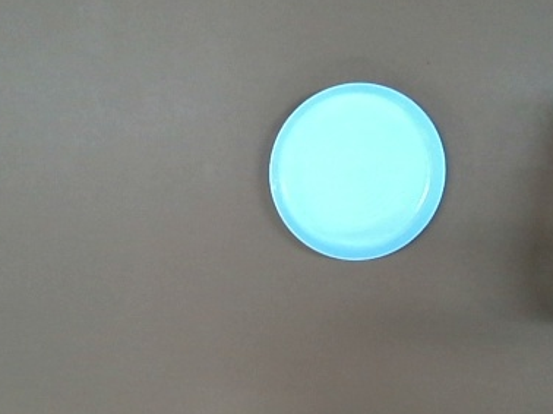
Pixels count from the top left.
How wide is the light blue plate at (359, 154), so I know how far to open the claw, in cm? Roughly is fine. Tell me briefly.
Answer:
Maybe 19 centimetres.
